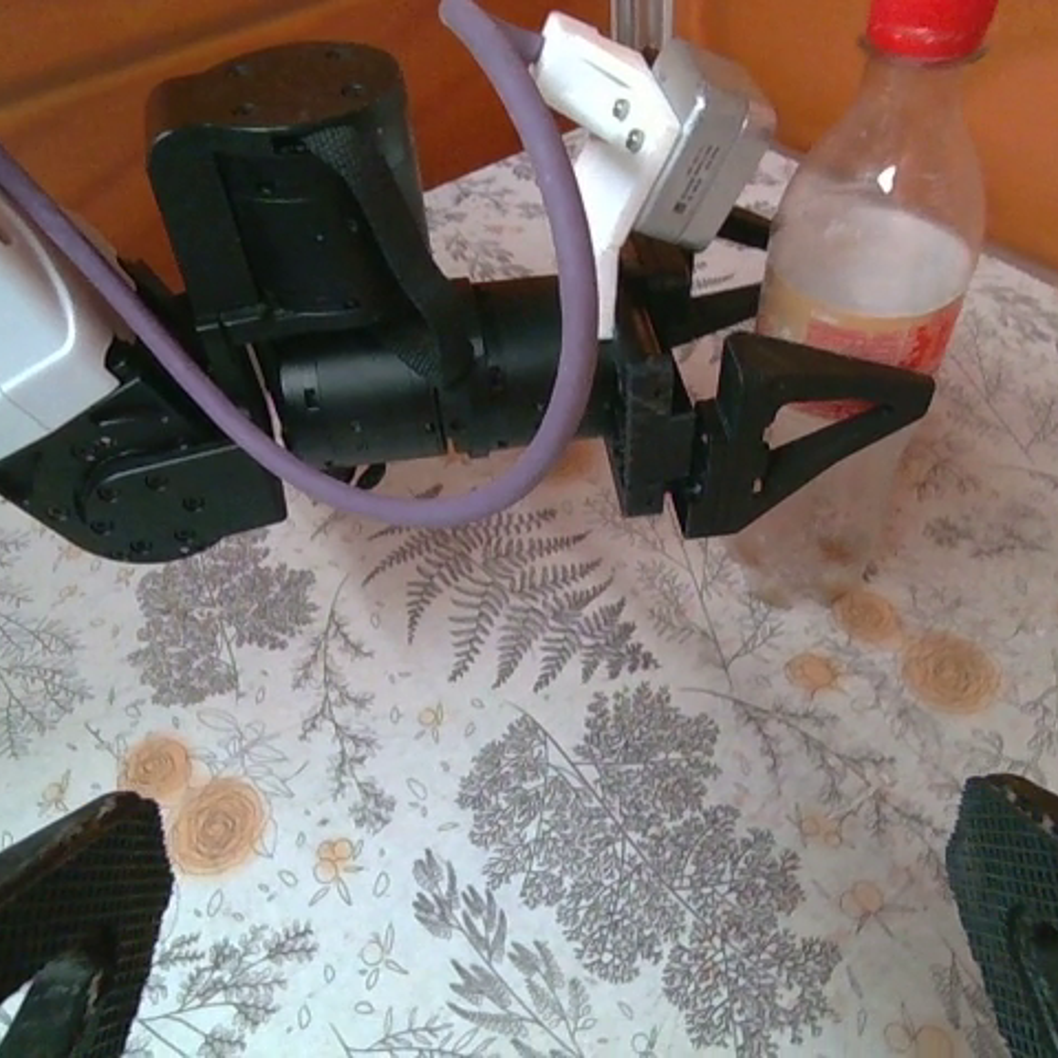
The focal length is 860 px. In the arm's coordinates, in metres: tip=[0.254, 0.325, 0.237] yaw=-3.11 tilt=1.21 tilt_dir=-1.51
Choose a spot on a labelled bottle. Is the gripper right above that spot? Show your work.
Labelled bottle: pixel (873, 241)
Spot straight below the gripper: below the image
Error right in the image ≈ 0.090 m
Error up in the image ≈ 0.189 m
Image right, in the arm's axes = (cos(yaw), sin(yaw)) = (cos(-3.11), sin(-3.11)) = (-1.000, -0.032)
Image up, in the arm's axes = (-sin(yaw), cos(yaw)) = (0.032, -1.000)
Move = error right × image right + error up × image up = 0.090 × (-1.000, -0.032) + 0.189 × (0.032, -1.000) = (-0.084, -0.192) m
New position = tip + move = (0.254, 0.325) + (-0.084, -0.192) = (0.170, 0.133) m
Length of the move = √((-0.084)² + (-0.192)²) = 0.210 m
Lined up (within 0.02 m)? 0.210 ≥ 0.02, so no
